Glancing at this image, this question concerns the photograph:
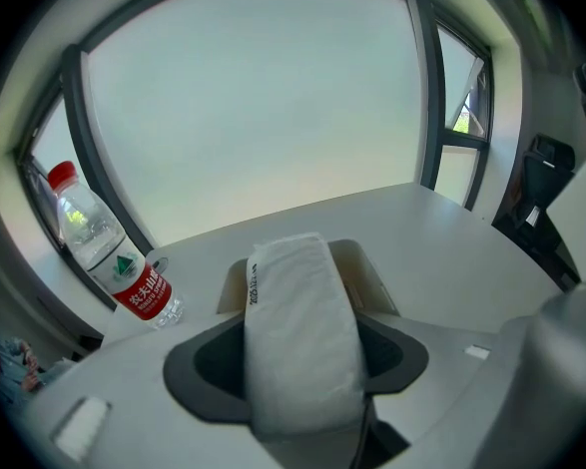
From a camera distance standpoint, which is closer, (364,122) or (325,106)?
(325,106)

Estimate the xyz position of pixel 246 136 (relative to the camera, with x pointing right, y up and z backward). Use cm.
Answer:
(-18.6, 38.5, -52.1)

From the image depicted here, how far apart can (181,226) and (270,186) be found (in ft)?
1.599

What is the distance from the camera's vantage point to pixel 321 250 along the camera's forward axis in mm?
103

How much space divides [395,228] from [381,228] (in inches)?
0.91

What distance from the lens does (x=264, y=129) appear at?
51.9 centimetres

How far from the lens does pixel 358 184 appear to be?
0.729m

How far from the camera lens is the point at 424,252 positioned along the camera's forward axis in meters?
0.158

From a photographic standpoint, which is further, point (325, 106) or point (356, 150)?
point (356, 150)

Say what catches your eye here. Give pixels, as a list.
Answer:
- tan container (372, 275)
- white packet (300, 323)

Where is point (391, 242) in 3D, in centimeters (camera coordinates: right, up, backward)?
(13.7, -1.1, -18.6)

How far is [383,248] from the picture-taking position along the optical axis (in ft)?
0.593

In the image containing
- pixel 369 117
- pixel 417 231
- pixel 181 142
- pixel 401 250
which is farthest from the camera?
pixel 369 117

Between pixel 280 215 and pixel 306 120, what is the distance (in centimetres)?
47.8

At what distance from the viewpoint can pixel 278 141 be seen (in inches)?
21.88

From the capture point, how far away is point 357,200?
0.993 ft

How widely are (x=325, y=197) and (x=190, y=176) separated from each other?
24.90 inches

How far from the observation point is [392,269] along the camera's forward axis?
0.153m
